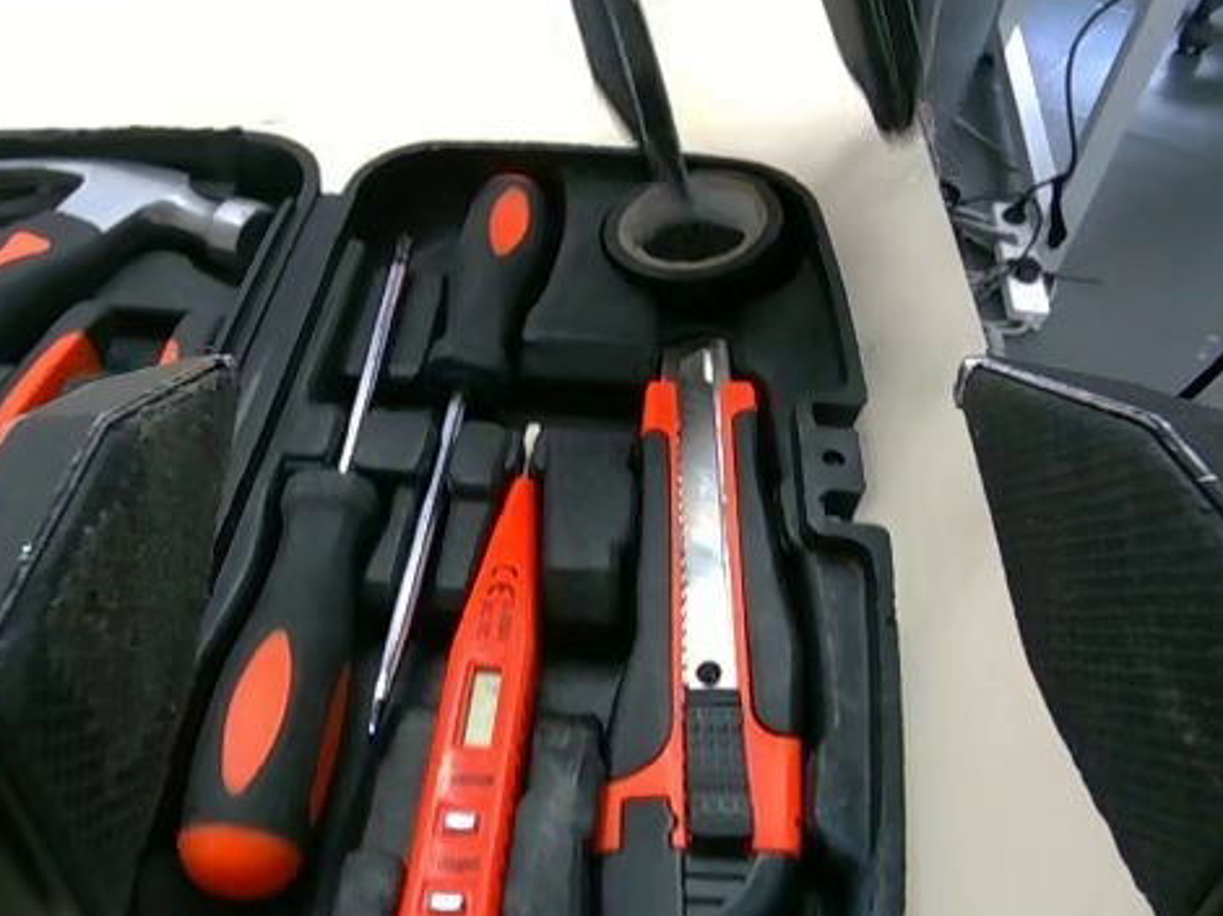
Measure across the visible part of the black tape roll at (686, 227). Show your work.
Real size ≈ 4.9 cm
Opposite edges: (607, 227), (779, 227)
Size in the image = 779 − 607 = 172 px
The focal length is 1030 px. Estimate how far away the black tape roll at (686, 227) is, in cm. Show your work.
Depth = focal length × real size / size in the image = 1030 × 4.9 / 172 = 29.3 cm
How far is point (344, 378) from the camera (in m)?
0.271
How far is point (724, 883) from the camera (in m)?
0.178
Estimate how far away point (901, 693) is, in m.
0.215
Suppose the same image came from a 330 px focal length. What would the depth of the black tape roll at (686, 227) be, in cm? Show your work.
Depth = focal length × real size / size in the image = 330 × 4.9 / 172 = 9.4 cm
